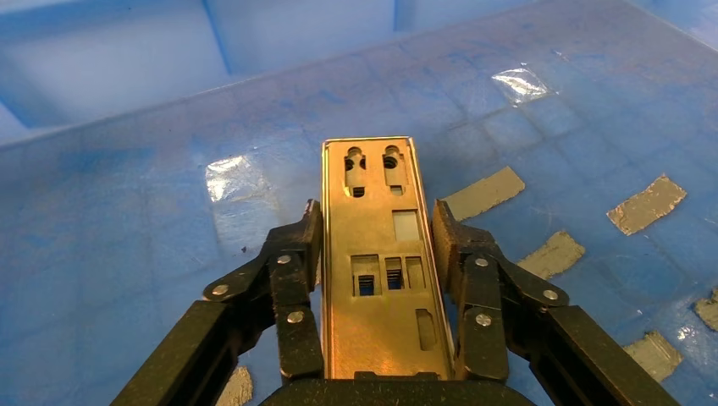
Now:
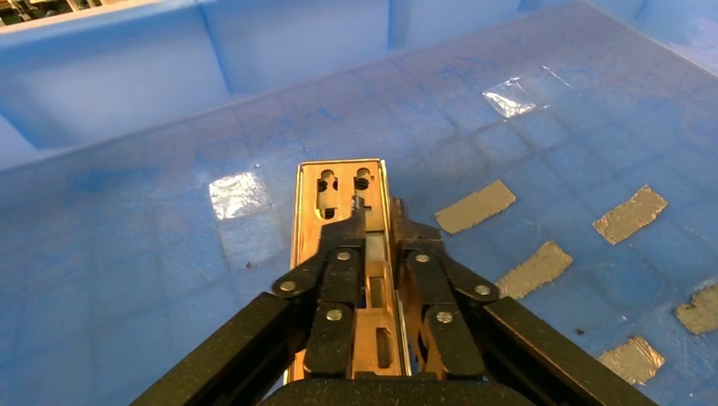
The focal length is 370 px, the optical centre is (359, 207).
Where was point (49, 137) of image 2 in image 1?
[39, 115]
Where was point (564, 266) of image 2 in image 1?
[576, 257]
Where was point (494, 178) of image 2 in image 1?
[503, 164]
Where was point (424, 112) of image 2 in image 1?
[430, 96]
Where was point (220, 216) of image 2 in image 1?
[215, 199]
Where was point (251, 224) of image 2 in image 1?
[247, 208]
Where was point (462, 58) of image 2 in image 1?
[471, 42]
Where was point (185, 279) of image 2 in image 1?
[176, 263]
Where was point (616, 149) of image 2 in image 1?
[632, 137]
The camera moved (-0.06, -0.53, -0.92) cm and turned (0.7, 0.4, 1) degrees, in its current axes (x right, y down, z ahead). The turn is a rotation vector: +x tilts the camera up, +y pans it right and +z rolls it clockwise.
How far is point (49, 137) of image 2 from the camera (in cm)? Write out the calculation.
Same point in image 1: (39, 115)
Lens distortion: small
Corrected for the turn = (39, 115) rotated by (-0.7, -0.4, -1) degrees = (34, 125)
Shift in x = 34 - 49 = -15 px
Pixels from centre = 34 - 359 = -325 px
Depth = (focal length * move right - pixels from centre * move ahead) / shift = (370 * (-0.06) - (-325) * (-0.92)) / (-15) = (-22.2 - 299) / (-15) = -321.2 / (-15) = 21.4 cm
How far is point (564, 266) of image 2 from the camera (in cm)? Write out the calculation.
Same point in image 1: (576, 257)
Lens distortion: small
Corrected for the turn = (576, 257) rotated by (-0.7, -0.4, -1) degrees = (574, 258)
Shift in x = 574 - 564 = 10 px
Pixels from centre = 574 - 359 = 215 px
Depth = (focal length * move right - pixels from centre * move ahead) / shift = (370 * (-0.06) - 215 * (-0.92)) / 10 = (-22.2 - (-197.8)) / 10 = 175.6 / 10 = 17.6 cm
